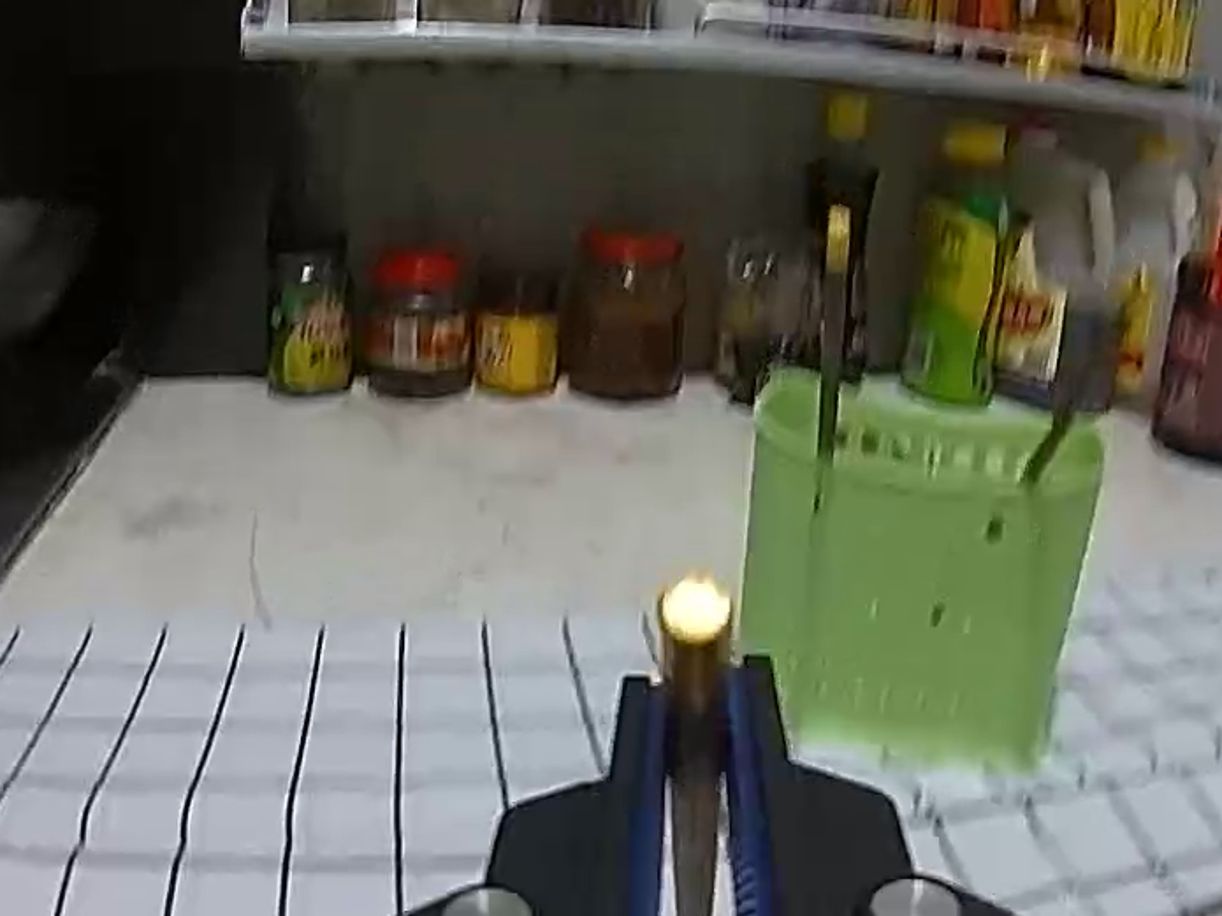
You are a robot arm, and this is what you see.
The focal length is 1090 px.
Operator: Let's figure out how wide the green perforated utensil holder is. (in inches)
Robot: 5.3 in
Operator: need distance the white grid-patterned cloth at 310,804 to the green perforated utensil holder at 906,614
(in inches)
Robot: 9.4 in
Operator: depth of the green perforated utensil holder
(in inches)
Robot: 16.5 in
